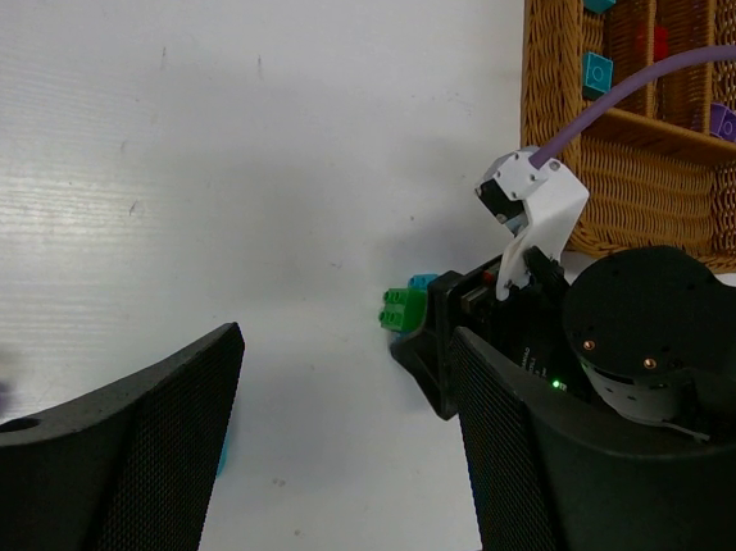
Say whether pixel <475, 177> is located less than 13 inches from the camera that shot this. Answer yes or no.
No
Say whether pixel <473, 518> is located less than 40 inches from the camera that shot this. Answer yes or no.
Yes
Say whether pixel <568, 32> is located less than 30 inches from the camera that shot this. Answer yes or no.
Yes
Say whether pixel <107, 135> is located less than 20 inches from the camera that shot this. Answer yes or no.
Yes
